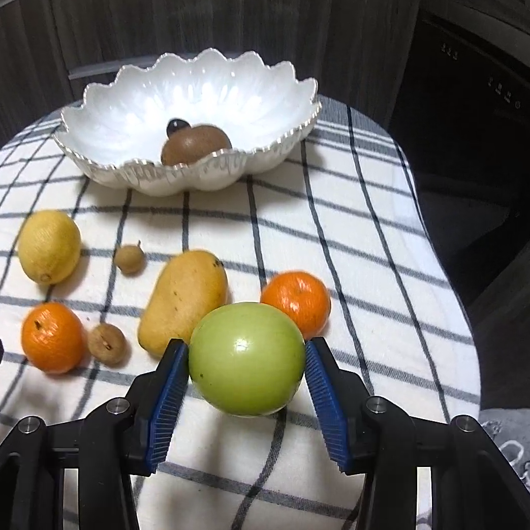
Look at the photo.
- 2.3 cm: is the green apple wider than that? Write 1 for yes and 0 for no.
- 1
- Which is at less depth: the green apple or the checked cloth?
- the green apple
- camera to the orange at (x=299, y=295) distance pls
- 18.6 cm
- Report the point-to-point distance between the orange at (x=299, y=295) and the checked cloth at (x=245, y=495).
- 12.5 cm
